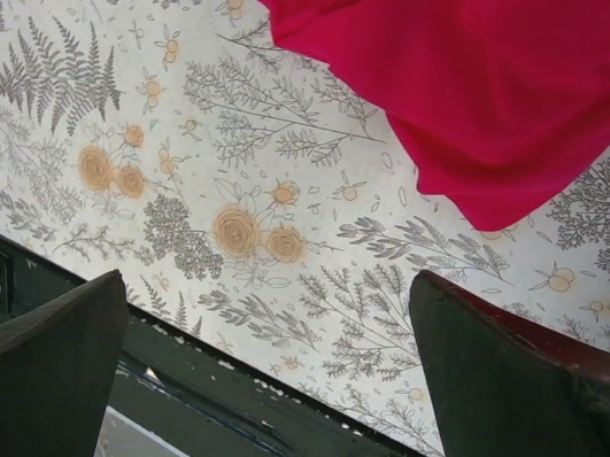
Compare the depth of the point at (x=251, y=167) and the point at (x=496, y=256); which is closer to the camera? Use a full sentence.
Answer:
Between the point at (x=496, y=256) and the point at (x=251, y=167), the nearer to the camera turns out to be the point at (x=496, y=256).
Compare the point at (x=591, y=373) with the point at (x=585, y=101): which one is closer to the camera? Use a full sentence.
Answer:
Between the point at (x=591, y=373) and the point at (x=585, y=101), the lens is nearest to the point at (x=591, y=373).
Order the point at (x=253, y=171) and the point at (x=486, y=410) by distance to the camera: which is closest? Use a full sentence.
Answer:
Weighing the point at (x=253, y=171) against the point at (x=486, y=410) for camera distance, the nearer is the point at (x=486, y=410).
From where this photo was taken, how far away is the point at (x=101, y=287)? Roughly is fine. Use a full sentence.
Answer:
In camera coordinates, the point at (x=101, y=287) has a depth of 12 centimeters.
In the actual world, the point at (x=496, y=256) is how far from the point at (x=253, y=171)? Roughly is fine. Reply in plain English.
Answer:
Straight-line distance, the point at (x=496, y=256) to the point at (x=253, y=171): 17 centimeters.
